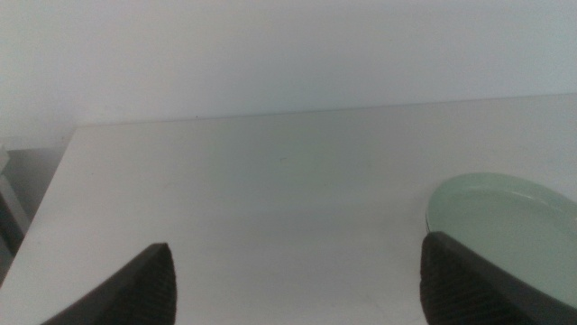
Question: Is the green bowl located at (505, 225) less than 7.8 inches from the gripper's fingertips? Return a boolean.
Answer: False

